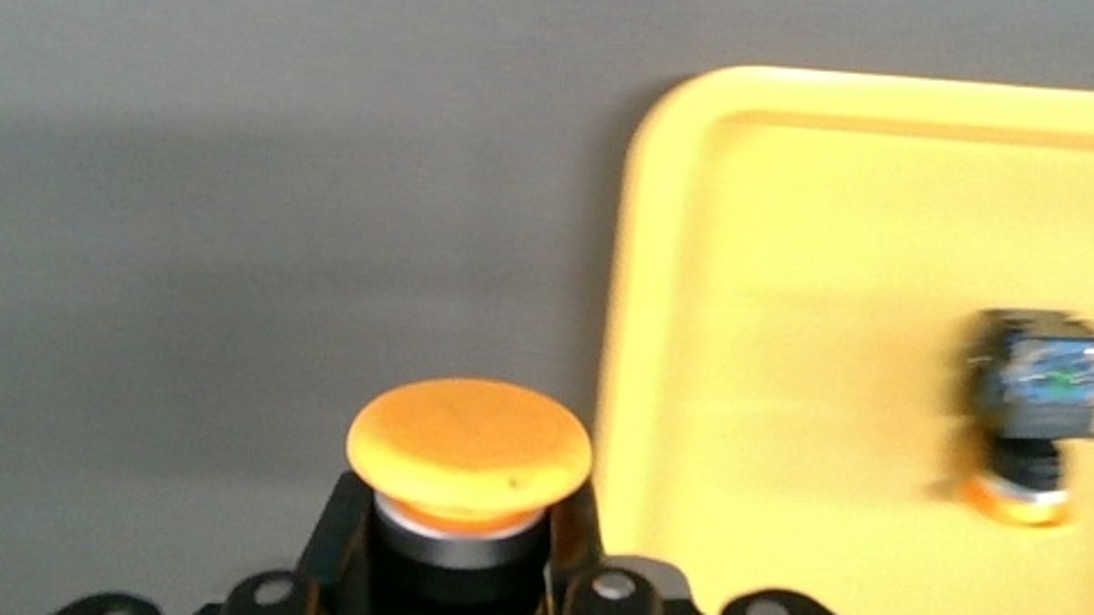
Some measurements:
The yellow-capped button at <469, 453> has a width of 38 mm.
